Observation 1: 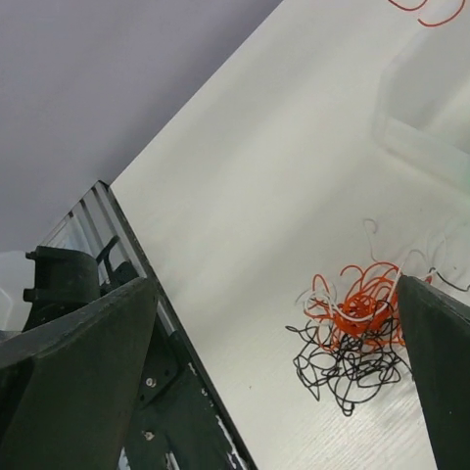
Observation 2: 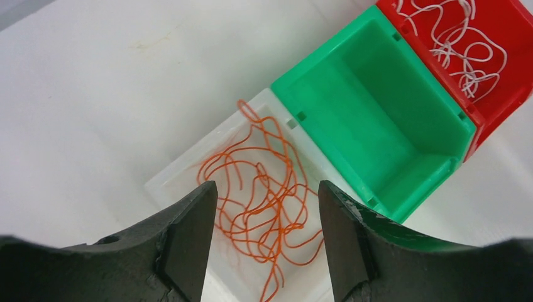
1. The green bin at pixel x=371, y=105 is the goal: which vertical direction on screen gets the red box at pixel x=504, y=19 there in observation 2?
Down
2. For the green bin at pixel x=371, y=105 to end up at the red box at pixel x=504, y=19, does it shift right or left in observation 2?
Right
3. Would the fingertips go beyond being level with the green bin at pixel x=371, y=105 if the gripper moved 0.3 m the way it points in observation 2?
Yes
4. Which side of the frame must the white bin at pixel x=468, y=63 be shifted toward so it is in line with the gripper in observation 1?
Left
